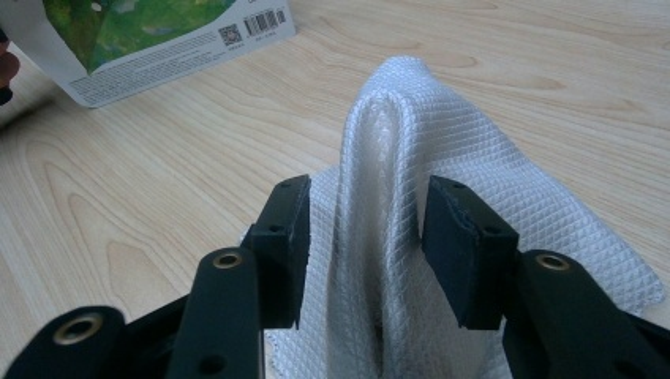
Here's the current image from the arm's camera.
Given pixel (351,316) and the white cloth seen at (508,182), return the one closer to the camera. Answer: pixel (351,316)
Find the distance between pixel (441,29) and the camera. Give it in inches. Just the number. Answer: 9.6
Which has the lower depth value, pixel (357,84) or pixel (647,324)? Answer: pixel (647,324)
